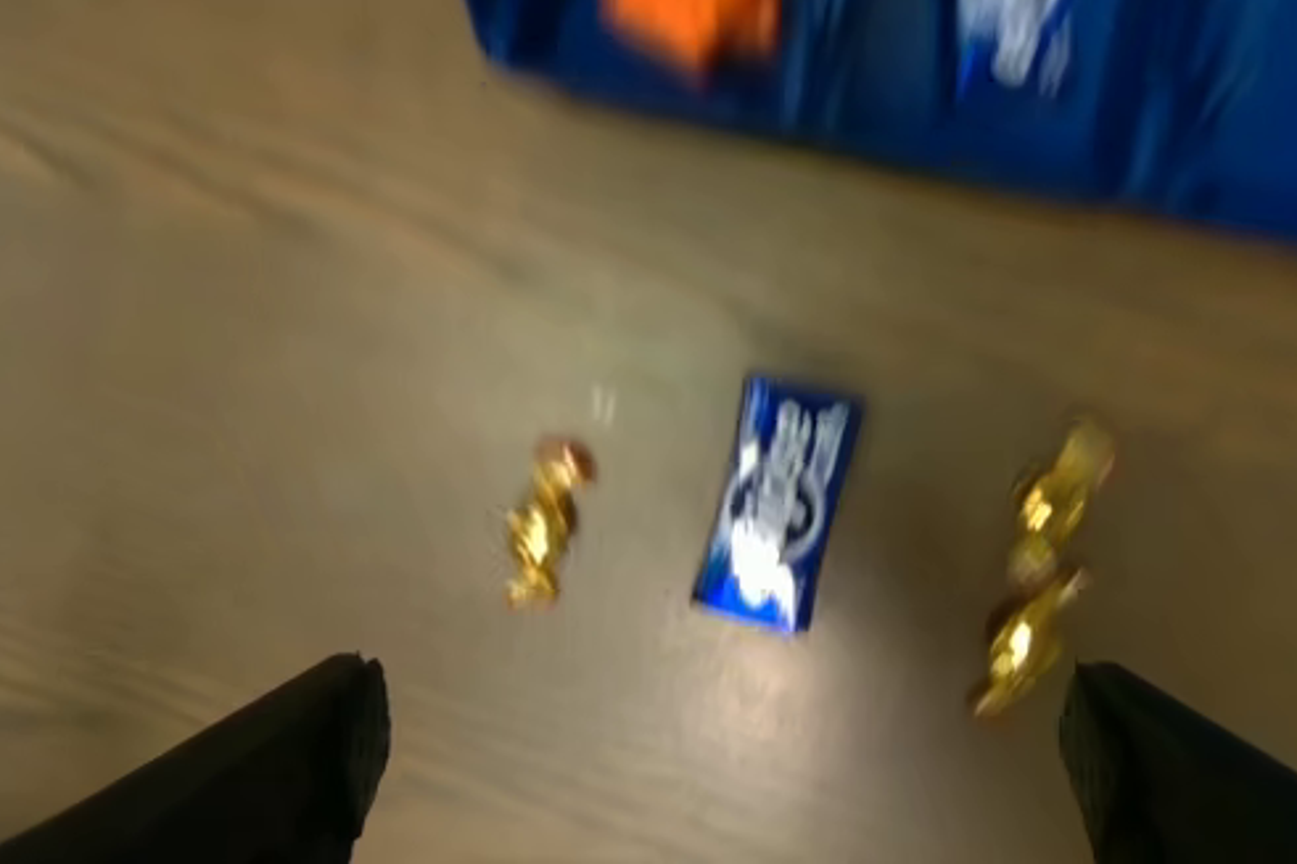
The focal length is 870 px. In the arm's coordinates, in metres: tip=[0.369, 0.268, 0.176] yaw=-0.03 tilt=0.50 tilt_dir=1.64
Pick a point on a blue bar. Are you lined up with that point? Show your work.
Blue bar: at (780, 505)
Spot straight below the gripper: (769, 500)
Offset right in the picture ≈ 0.004 m
Offset up in the picture ≈ -0.001 m
Picture right, in the arm's axes = (cos(yaw), sin(yaw)) = (cos(-0.03), sin(-0.03)) = (1.000, -0.030)
Picture up, in the arm's axes = (-sin(yaw), cos(yaw)) = (0.030, 1.000)
Move = offset right × picture right + offset up × picture up = 0.004 × (1.000, -0.030) + (-0.001) × (0.030, 1.000) = (0.004, -0.001) m
New position = tip + move = (0.369, 0.268) + (0.004, -0.001) = (0.373, 0.267) m
Distance to move = √(0.004² + (-0.001)²) = 0.004 m
Lined up (within 0.02 m)? 0.004 < 0.02, so yes
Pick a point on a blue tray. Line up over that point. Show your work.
Blue tray: at (1269, 151)
Spot straight below the gripper: (769, 500)
Offset right in the picture ≈ 0.156 m
Offset up in the picture ≈ 0.115 m
Picture right, in the arm's axes = (cos(yaw), sin(yaw)) = (cos(-0.03), sin(-0.03)) = (1.000, -0.030)
Picture up, in the arm's axes = (-sin(yaw), cos(yaw)) = (0.030, 1.000)
Move = offset right × picture right + offset up × picture up = 0.156 × (1.000, -0.030) + 0.115 × (0.030, 1.000) = (0.159, 0.110) m
New position = tip + move = (0.369, 0.268) + (0.159, 0.110) = (0.528, 0.378) m
Distance to move = √(0.159² + 0.110²) = 0.193 m
Already lined up (within 0.02 m)? 0.193 ≥ 0.02, so no
